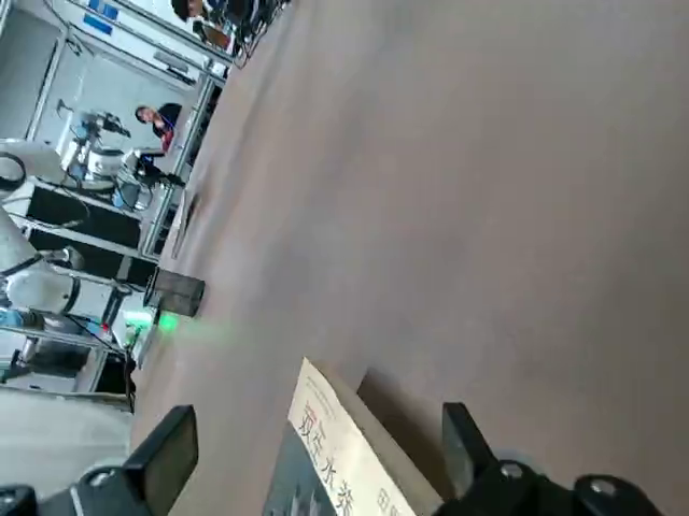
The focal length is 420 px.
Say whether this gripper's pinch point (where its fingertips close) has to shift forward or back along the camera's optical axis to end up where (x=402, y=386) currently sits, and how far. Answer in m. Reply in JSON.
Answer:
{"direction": "forward", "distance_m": 0.100}

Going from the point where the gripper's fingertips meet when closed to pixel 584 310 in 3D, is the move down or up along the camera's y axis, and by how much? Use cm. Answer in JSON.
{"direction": "up", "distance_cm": 3.3}

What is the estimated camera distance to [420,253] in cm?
28.2

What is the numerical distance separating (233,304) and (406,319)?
1.368ft

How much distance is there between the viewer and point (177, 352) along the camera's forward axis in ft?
2.93

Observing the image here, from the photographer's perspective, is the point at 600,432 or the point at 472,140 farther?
the point at 472,140

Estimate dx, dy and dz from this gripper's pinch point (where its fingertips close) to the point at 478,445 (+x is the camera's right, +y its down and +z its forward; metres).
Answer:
(0.043, -0.006, -0.047)

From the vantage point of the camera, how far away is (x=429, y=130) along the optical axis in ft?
1.05

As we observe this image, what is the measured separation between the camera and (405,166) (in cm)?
33.4

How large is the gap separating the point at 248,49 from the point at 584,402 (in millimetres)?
1675

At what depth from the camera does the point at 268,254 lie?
56.4cm

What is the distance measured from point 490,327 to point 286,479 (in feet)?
0.60

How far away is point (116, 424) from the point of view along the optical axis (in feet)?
6.46

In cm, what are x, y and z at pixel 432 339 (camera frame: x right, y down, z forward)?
(5.1, 4.7, 24.7)

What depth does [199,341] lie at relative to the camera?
0.74 metres

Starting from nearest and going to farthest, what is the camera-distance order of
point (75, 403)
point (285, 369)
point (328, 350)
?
1. point (328, 350)
2. point (285, 369)
3. point (75, 403)

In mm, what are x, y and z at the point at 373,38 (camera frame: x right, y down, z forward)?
(32, -261, 487)

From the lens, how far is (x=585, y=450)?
15.7cm

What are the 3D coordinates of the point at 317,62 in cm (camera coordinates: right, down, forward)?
(-4.6, -31.6, 66.4)

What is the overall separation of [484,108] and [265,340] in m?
0.33

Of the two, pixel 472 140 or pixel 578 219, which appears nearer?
pixel 578 219

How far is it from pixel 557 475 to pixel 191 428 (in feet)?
0.46

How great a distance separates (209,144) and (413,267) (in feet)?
5.29

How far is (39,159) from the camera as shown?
1152 millimetres

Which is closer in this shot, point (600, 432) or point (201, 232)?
point (600, 432)

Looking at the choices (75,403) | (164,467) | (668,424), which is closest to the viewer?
(164,467)

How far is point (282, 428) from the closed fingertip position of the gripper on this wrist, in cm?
24.2
